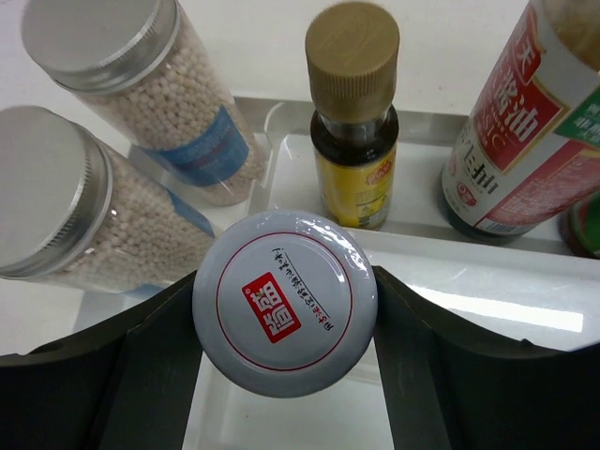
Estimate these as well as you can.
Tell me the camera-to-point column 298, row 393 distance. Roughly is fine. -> about 11 cm
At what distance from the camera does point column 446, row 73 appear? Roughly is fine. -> about 27 cm
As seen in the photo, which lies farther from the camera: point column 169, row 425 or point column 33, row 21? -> point column 33, row 21
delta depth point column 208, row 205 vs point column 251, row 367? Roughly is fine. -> about 16 cm
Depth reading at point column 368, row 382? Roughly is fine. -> about 22 cm
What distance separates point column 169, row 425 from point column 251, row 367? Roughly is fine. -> about 3 cm
